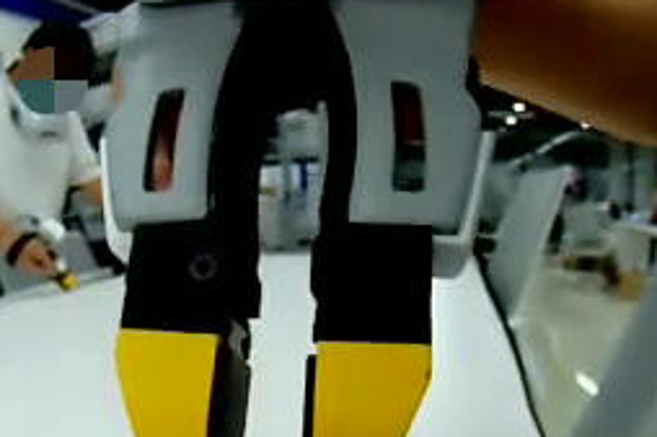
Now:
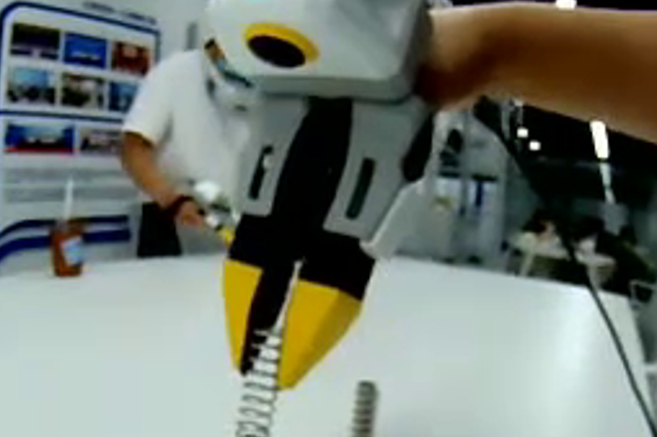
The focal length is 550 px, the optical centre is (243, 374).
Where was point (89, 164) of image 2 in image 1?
out of view
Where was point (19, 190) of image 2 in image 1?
out of view
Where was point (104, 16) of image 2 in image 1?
out of view
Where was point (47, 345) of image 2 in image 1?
out of view
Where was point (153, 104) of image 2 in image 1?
out of view
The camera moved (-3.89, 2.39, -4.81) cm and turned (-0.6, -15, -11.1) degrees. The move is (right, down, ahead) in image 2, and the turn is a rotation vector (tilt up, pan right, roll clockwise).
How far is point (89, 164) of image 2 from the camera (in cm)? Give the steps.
In image 1: out of view, so can't triangulate
Depth ≈ 239.8 cm
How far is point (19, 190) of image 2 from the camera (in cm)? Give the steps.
In image 1: out of view, so can't triangulate
Depth ≈ 215.8 cm
